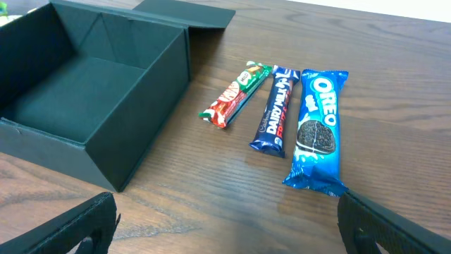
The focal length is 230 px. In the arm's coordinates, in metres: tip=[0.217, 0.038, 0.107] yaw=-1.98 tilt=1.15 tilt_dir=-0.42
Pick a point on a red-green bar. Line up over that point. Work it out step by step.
Red-green bar: at (236, 95)
Spot straight below the gripper: below the picture
Offset right in the picture ~ 0.017 m
Offset up in the picture ~ 0.175 m
Picture right, in the arm's axes = (cos(yaw), sin(yaw)) = (cos(-1.98), sin(-1.98)) = (-0.398, -0.917)
Picture up, in the arm's axes = (-sin(yaw), cos(yaw)) = (0.917, -0.398)
Move = offset right * picture right + offset up * picture up = 0.017 * (-0.398, -0.917) + 0.175 * (0.917, -0.398) = (0.154, -0.085) m
Goal = tip + move = (0.217, 0.038) + (0.154, -0.085) = (0.371, -0.047) m
Distance to move = sqrt(0.154**2 + (-0.085)**2) = 0.176 m
Lined up already (within 0.02 m)? 0.176 >= 0.02, so no
